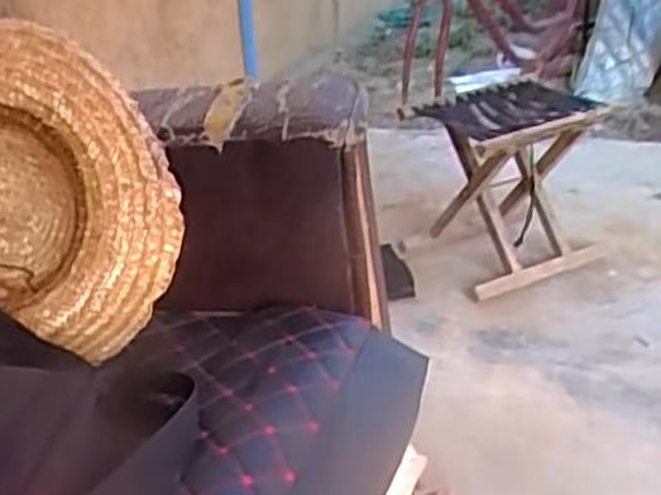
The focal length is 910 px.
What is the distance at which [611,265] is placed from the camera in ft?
5.412

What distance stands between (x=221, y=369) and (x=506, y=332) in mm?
773

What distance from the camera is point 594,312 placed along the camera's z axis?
154.2cm

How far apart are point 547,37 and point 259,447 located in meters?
2.355

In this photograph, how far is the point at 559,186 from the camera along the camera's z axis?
6.469 ft

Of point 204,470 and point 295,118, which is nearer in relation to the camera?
point 204,470

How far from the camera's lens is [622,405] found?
133.2 cm

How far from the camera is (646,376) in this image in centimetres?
137.9

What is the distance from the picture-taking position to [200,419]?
2.534 ft

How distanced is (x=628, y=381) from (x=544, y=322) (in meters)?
0.195

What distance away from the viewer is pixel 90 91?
835mm

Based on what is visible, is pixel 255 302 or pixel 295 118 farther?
pixel 255 302

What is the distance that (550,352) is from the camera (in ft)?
4.745

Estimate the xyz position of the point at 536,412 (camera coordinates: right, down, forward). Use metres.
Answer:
(0.299, 0.239, 1.326)

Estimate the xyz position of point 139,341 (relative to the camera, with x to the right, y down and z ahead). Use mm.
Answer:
(-199, 98, 943)

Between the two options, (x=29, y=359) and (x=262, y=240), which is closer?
(x=29, y=359)

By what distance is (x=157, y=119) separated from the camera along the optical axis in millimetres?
948

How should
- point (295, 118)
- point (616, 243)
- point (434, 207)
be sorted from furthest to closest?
point (434, 207), point (616, 243), point (295, 118)

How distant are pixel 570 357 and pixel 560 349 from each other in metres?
0.028

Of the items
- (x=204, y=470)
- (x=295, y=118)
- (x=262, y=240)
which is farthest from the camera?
(x=262, y=240)

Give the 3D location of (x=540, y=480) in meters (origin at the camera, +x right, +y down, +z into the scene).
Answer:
(0.274, 0.305, 1.195)

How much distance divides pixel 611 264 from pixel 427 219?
47.4 centimetres

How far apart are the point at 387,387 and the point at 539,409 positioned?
0.557m
